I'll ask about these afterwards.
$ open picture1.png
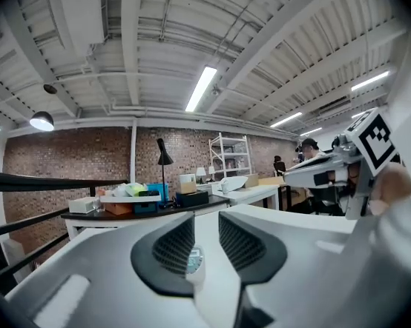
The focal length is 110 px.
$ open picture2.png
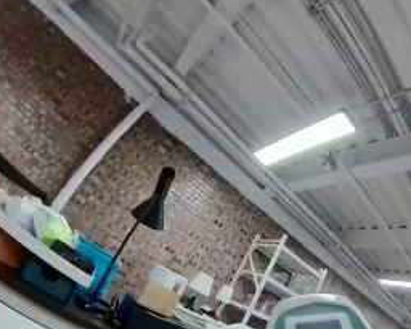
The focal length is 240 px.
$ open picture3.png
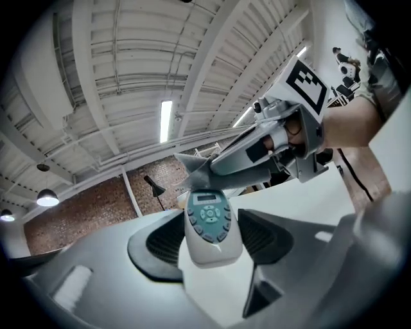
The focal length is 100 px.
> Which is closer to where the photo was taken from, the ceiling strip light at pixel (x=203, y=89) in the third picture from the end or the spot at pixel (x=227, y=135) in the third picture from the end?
The ceiling strip light at pixel (x=203, y=89) in the third picture from the end.
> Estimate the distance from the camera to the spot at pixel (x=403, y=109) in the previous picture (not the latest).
1.68 m.
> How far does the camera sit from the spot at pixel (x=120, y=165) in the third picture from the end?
2.28 m.
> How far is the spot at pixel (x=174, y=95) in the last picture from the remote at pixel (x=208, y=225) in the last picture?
2.54 m.
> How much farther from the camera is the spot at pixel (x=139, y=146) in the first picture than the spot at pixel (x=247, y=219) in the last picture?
2.45 m.
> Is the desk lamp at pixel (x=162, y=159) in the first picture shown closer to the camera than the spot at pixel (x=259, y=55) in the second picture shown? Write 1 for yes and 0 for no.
1
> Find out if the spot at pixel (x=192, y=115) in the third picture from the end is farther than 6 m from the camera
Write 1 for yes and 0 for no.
0
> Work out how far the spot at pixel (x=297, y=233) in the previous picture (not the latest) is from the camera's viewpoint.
3.42 m.
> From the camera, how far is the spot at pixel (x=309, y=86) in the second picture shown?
2.21 m.
